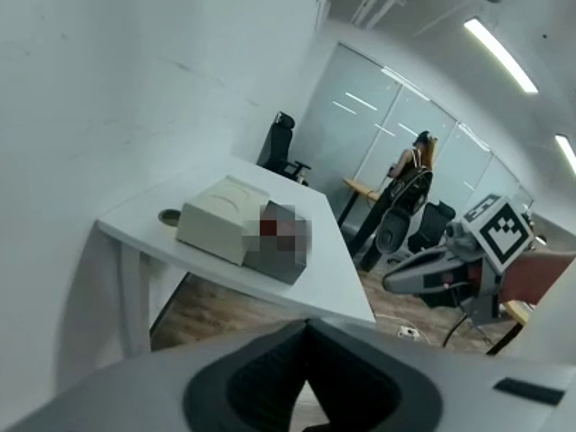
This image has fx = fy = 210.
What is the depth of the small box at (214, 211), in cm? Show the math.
True span: about 13.5 cm
Edges: (186, 200), (255, 229)
Span in pixels = sqrt((255 - 186)^2 + (229 - 200)^2) = 75 px
Depth = focal length * true span / span in pixels = 210 * 13.5 / 75 = 37.8 cm
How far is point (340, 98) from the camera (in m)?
2.413
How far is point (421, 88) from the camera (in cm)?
234.0
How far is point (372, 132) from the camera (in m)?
2.574
